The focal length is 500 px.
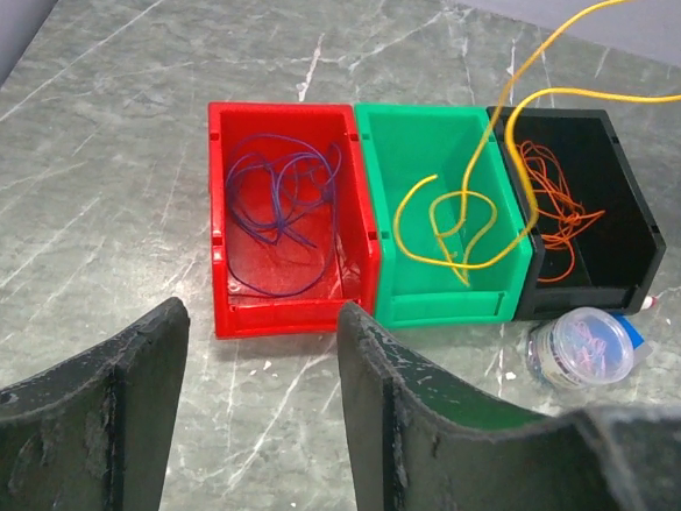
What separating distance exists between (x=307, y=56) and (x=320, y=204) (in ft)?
0.610

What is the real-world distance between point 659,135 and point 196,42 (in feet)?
1.738

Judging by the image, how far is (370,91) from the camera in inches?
21.27

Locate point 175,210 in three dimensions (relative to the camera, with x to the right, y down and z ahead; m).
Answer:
(-0.147, -0.040, 0.431)

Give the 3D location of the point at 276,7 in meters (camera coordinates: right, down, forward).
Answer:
(-0.073, -0.282, 0.562)

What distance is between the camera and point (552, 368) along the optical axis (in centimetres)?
41.9

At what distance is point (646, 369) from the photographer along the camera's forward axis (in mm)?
477

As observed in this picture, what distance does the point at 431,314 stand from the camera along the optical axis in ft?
1.335

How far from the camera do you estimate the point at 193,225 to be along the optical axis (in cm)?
42.9

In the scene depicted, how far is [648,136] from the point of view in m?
0.607

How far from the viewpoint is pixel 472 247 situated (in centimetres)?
46.6

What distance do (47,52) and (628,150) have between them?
2.055 ft

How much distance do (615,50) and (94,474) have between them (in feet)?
2.474

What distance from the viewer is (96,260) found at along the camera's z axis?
1.299 feet

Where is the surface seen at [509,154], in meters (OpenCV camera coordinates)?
(0.140, -0.085, 0.439)

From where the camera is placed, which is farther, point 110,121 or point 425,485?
point 110,121

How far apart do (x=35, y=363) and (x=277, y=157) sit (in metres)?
0.256

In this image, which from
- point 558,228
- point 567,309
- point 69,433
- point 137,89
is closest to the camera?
point 69,433

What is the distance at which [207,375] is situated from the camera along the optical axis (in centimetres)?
38.1

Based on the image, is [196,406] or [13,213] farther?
[13,213]

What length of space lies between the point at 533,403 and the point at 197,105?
407 millimetres

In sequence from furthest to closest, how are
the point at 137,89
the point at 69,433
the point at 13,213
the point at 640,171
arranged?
the point at 640,171
the point at 137,89
the point at 13,213
the point at 69,433
